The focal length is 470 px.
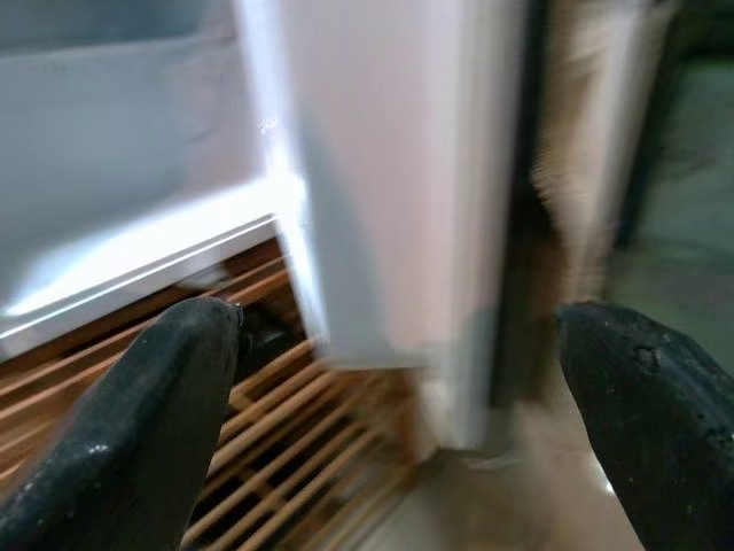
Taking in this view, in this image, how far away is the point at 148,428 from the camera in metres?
0.060

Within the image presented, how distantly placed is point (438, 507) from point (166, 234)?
2.329ft

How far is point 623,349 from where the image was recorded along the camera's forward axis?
77 millimetres

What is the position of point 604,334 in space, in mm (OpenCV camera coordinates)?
(41, 11, 81)

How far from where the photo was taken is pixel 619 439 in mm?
79

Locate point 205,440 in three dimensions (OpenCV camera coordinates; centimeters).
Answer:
(-2.8, 2.9, 7.9)

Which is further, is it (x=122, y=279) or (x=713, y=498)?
(x=122, y=279)

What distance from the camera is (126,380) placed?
0.065 meters

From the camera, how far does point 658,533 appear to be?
70 mm

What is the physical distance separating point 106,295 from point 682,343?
471mm

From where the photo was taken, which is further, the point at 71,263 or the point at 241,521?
the point at 241,521

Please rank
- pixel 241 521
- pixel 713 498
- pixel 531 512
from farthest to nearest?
pixel 531 512
pixel 241 521
pixel 713 498

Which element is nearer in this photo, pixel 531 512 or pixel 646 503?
pixel 646 503

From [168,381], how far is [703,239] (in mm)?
1147

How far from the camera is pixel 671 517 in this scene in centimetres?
6.8

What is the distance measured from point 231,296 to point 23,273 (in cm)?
20.6

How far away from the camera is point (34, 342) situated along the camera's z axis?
0.404 metres

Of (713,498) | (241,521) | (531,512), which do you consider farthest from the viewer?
(531,512)

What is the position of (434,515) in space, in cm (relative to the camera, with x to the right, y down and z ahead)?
(12.4, 46.0, 87.2)

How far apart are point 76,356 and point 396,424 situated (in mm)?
542

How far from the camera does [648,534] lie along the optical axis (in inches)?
2.83

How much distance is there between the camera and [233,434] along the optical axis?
55.3cm

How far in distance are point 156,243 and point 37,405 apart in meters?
0.192
